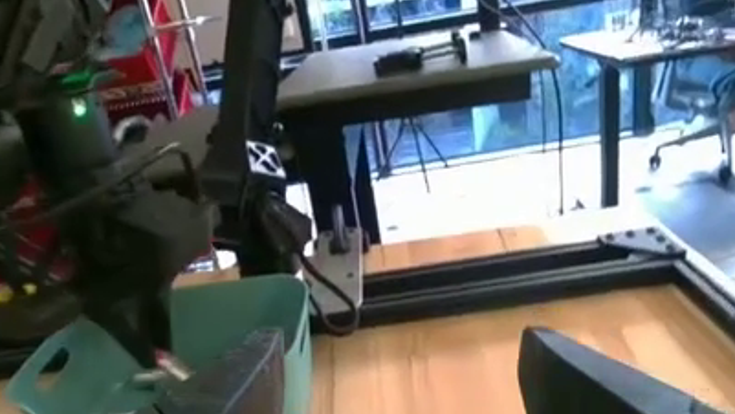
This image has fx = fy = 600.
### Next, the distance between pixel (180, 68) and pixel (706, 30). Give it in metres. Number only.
1.93

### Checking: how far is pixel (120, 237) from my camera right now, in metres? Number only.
0.38

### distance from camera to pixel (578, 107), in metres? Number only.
3.04

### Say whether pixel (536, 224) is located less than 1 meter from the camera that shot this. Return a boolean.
True

